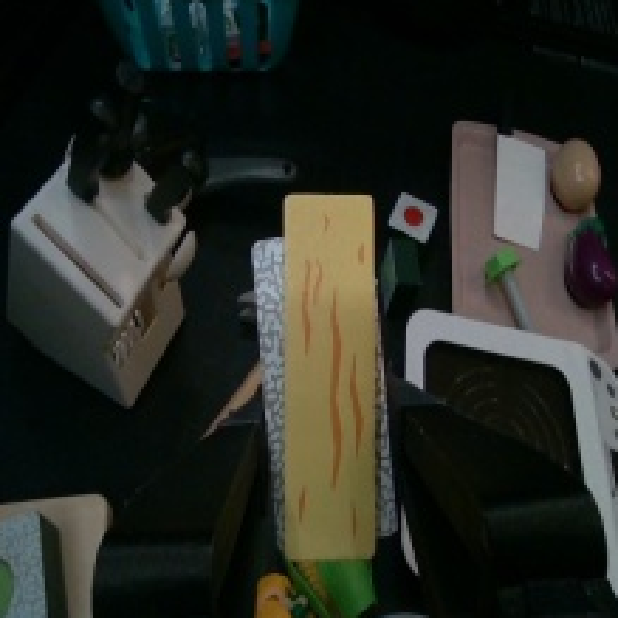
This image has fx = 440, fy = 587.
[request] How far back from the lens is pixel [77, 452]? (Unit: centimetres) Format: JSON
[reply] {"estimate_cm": 29.4}
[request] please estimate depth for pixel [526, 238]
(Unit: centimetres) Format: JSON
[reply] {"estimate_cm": 40.5}
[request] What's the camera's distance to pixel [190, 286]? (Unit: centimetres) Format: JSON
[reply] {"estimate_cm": 35.7}
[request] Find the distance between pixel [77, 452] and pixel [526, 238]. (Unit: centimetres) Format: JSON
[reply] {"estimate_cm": 39.1}
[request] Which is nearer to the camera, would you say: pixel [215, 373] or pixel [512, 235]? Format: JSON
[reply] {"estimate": "pixel [215, 373]"}
